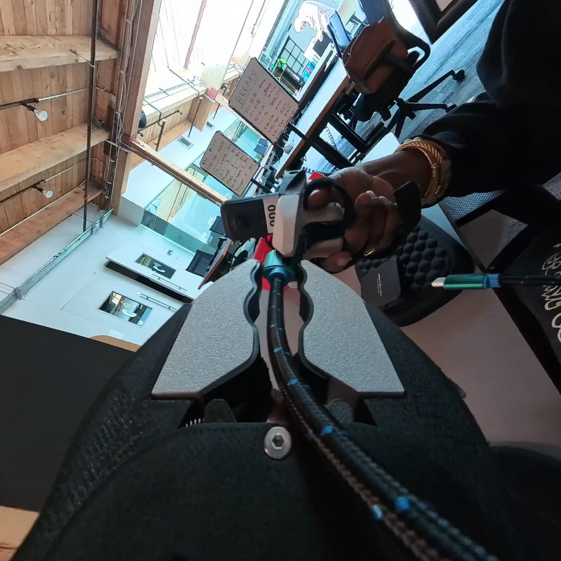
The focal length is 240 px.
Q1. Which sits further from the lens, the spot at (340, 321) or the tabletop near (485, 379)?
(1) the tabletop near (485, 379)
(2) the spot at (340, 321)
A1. 1

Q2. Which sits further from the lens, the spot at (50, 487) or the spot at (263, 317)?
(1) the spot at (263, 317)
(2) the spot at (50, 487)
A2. 1

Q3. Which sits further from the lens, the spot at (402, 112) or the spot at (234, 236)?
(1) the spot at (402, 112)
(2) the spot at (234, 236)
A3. 1

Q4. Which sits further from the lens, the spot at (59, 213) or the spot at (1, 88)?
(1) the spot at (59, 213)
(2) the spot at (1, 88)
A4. 1

